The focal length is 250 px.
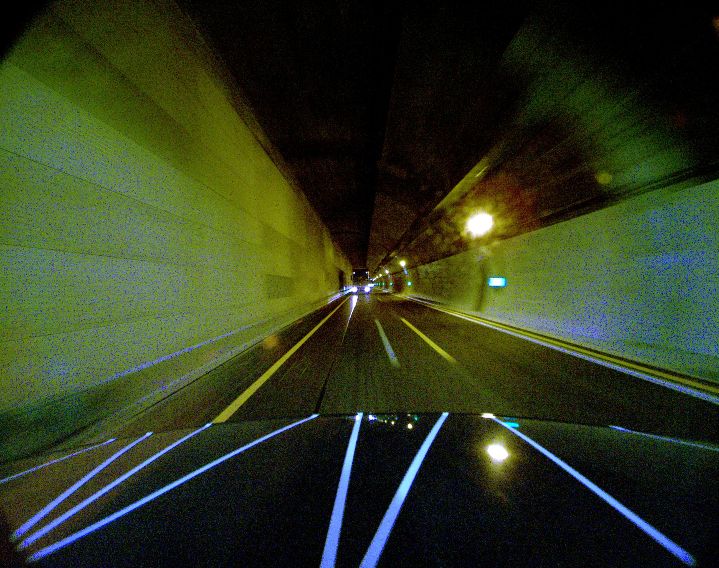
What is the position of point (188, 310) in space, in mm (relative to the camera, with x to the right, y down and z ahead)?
(-3678, 496, 5397)

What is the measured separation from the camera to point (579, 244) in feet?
21.1

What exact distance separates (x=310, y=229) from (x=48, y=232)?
54.3 feet

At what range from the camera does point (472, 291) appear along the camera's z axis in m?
12.9

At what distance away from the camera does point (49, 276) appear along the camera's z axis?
3014 mm

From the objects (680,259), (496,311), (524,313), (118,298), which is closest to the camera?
(118,298)

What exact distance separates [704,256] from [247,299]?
34.2 ft

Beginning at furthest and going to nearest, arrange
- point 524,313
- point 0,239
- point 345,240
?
point 345,240
point 524,313
point 0,239

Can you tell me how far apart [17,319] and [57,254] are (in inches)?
33.7

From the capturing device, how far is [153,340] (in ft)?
14.6

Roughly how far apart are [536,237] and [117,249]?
1003 cm

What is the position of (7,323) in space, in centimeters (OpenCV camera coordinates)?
(-370, 38, 264)

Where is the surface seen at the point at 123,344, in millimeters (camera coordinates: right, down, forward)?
(-3657, 880, 3885)

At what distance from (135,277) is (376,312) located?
1189 centimetres

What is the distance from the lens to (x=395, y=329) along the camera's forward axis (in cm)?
917

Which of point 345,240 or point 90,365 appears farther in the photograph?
point 345,240

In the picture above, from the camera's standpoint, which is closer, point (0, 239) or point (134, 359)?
point (0, 239)

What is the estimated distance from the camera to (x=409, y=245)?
72.0ft

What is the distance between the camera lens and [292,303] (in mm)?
13225

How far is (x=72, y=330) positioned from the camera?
3230 millimetres

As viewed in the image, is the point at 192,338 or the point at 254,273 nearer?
the point at 192,338

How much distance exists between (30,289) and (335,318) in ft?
33.4

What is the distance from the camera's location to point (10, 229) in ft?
8.85
